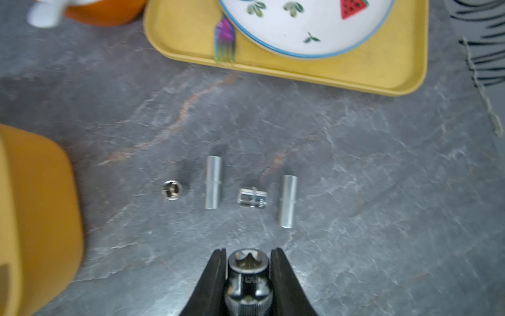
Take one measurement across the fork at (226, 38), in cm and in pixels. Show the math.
Physical size ≈ 2.4 cm
Endpoints: (213, 38), (235, 38)
Size in pixels = 235 - 213 = 22 px
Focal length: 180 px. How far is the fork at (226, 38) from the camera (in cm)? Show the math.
Depth = focal length * physical size / size in pixels = 180 * 2.4 / 22 = 19.6 cm
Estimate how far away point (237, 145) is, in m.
0.19
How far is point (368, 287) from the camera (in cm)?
18.3
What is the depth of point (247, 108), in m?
0.20
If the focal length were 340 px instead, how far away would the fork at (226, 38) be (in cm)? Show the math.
Depth = focal length * physical size / size in pixels = 340 * 2.4 / 22 = 37.1 cm
